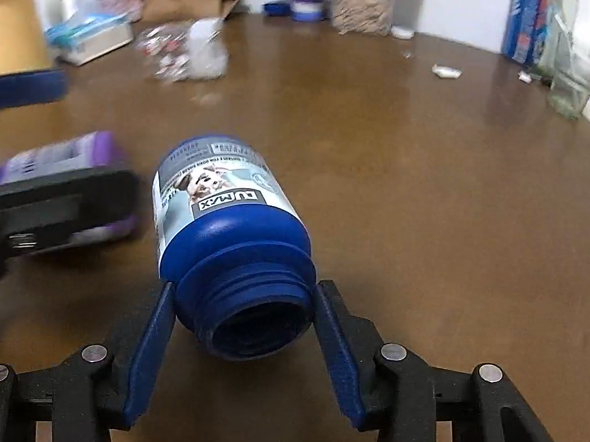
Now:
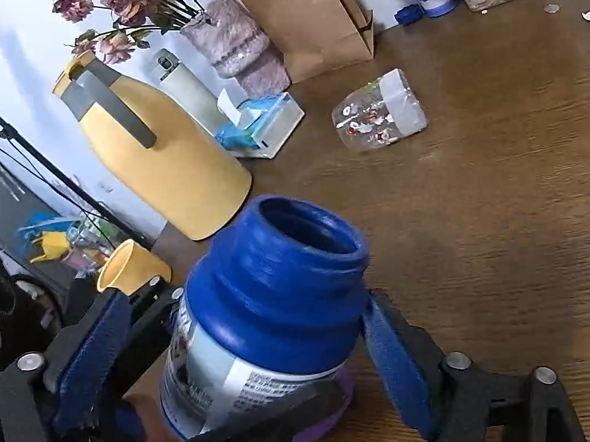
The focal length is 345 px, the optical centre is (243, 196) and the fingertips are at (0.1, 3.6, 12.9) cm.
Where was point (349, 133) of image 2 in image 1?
[143, 53]
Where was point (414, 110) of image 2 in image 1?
[213, 55]
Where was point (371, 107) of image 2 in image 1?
[174, 38]
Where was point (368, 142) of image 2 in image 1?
[161, 72]
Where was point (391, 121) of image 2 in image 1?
[188, 58]
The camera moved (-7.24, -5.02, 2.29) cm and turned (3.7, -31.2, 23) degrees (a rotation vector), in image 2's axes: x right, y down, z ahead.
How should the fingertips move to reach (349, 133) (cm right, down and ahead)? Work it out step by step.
In image 1: (143, 53)
Lens distortion: too large to triangulate
Estimated depth: about 34.0 cm
Right of the camera: about 10.9 cm
Down from the camera: about -6.5 cm
Offset = (right, down, depth) - fingertips = (10.9, -6.5, 34.0) - (0.1, 3.6, 12.9) = (10.8, -10.1, 21.1) cm
If I closed now, would that point be between the fingertips? no
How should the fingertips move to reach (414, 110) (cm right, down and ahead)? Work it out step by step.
In image 1: (213, 55)
Lens distortion: too large to triangulate
Estimated depth: about 30.3 cm
Right of the camera: about 16.9 cm
Down from the camera: about -8.5 cm
Offset = (right, down, depth) - fingertips = (16.9, -8.5, 30.3) - (0.1, 3.6, 12.9) = (16.8, -12.1, 17.4) cm
If I closed now, would that point be between the fingertips? no
